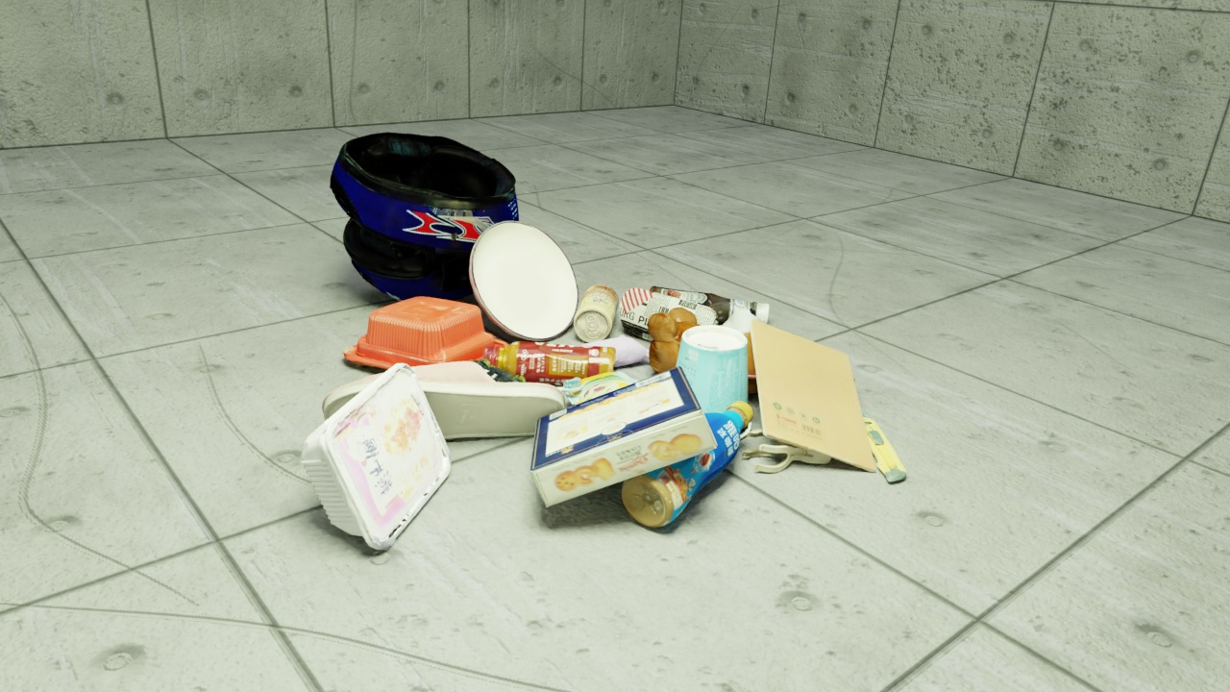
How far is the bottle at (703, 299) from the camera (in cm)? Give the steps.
Edges: (650, 290), (769, 313)
Physical size ~ 19.7 cm
Apparent size = sqrt((769 - 650)**2 + (313 - 290)**2) = 121 px
Focal length ~ 880 px
Distance = focal length * physical size / apparent size = 880 * 19.7 / 121 = 143.3 cm
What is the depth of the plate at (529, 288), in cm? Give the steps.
Edges: (521, 222), (522, 340)
Physical size ~ 17.7 cm
Apparent size = sqrt((522 - 521)**2 + (340 - 222)**2) = 118 px
Distance = focal length * physical size / apparent size = 880 * 17.7 / 118 = 132.0 cm
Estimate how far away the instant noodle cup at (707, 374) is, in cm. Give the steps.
Edges: (710, 325), (710, 414)
Physical size ~ 10.9 cm
Apparent size = 414 - 325 = 89 px
Distance = focal length * physical size / apparent size = 880 * 10.9 / 89 = 107.8 cm
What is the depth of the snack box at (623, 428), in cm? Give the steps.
Edges: (530, 469), (700, 406)
Physical size ~ 19.2 cm
Apparent size = sqrt((700 - 530)**2 + (469 - 406)**2) = 181 px
Distance = focal length * physical size / apparent size = 880 * 19.2 / 181 = 93.3 cm
